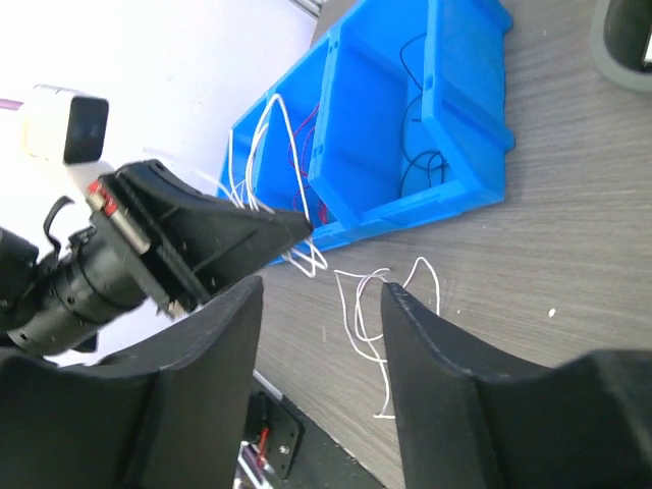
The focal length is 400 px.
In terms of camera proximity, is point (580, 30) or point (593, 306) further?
point (580, 30)

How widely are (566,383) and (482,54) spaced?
0.38 m

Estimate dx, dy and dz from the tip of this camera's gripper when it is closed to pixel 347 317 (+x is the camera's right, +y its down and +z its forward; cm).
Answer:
(2.7, 6.9, 32.3)

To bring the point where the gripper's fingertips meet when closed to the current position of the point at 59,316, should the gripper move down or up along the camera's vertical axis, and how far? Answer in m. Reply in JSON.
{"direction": "down", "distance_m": 0.029}

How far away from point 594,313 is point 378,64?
13.86 inches

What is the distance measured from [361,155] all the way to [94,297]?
0.29m

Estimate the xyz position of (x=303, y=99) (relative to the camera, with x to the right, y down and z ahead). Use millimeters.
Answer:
(-35, -210, 577)

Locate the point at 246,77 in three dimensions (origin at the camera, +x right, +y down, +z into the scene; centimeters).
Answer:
(-16.6, -33.9, 81.1)

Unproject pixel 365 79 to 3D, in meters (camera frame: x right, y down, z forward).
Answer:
(0.043, -0.187, 0.454)

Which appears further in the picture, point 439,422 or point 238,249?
point 238,249

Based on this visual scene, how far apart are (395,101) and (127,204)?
348mm

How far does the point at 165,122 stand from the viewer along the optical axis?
2.423 feet

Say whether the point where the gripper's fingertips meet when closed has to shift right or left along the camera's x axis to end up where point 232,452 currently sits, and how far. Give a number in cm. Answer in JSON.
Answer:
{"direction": "left", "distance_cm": 2.4}

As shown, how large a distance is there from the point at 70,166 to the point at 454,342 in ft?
0.80

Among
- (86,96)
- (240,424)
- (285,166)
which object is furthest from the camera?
(285,166)

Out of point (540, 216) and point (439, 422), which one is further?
point (540, 216)

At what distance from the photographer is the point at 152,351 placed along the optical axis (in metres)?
0.08

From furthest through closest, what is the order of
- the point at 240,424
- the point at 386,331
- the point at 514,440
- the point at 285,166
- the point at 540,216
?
the point at 285,166 → the point at 540,216 → the point at 386,331 → the point at 240,424 → the point at 514,440

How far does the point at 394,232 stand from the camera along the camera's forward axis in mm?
448

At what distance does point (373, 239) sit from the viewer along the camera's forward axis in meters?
0.47

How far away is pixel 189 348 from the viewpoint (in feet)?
0.27

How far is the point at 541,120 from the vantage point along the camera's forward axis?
1.103 feet

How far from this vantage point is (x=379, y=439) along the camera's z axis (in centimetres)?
38.3

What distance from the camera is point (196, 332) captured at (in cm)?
9.2

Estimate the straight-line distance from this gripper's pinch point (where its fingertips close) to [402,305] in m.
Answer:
0.04

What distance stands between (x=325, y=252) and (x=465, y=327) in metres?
0.25

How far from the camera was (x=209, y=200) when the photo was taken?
269 millimetres
